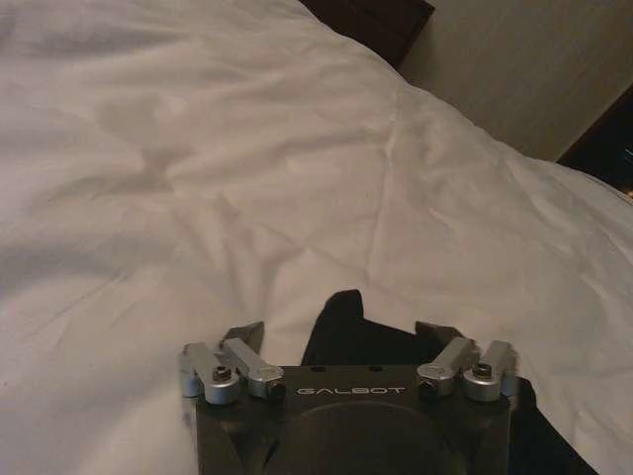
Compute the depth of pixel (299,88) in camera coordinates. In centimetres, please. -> Approx. 55.0 centimetres
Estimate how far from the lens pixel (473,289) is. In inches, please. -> Approx. 14.3 inches
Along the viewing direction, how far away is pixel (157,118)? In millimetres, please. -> Approx. 322 millimetres
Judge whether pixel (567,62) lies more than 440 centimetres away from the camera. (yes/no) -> No
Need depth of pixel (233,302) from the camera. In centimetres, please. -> Approx. 20.8 centimetres
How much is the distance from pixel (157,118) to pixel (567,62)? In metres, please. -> Approx. 3.382 metres
